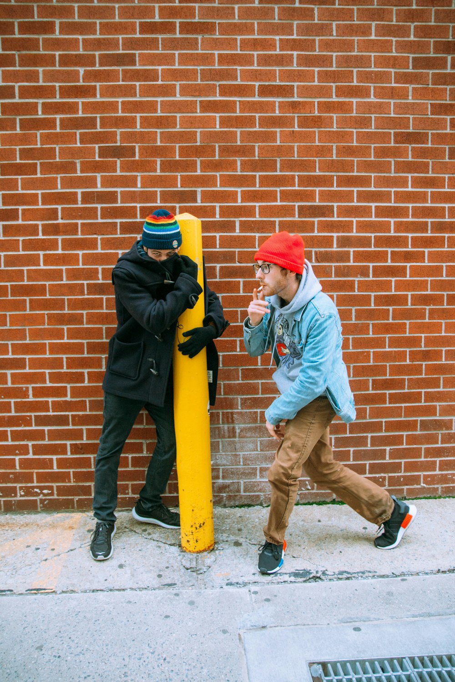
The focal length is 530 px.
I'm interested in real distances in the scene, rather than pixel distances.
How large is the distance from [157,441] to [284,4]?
2.98 metres

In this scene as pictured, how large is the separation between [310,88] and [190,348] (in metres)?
1.97

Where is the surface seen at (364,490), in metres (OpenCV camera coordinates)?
(0.81, 0.89, 3.13)

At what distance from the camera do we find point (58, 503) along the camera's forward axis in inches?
145

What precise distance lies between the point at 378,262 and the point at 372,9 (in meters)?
1.67

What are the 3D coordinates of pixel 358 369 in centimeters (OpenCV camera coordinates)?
(93, 20, 371)

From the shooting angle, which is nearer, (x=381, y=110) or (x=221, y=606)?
(x=221, y=606)

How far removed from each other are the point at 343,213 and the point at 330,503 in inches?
80.9

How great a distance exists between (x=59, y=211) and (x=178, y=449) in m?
1.76

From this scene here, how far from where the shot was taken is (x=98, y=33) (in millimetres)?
3406

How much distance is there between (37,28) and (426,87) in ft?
8.57

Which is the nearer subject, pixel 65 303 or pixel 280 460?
pixel 280 460

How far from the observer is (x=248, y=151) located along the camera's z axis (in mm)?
3510

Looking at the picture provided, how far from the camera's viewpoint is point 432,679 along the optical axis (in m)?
2.27

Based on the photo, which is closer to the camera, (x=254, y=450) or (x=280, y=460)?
(x=280, y=460)

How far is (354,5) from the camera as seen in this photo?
11.5 ft

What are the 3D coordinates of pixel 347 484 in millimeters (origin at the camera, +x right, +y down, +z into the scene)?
(714, 854, 3117)

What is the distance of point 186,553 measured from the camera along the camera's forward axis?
10.4 ft

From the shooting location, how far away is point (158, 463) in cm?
335

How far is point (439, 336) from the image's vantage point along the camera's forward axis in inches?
148

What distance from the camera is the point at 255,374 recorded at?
365 cm
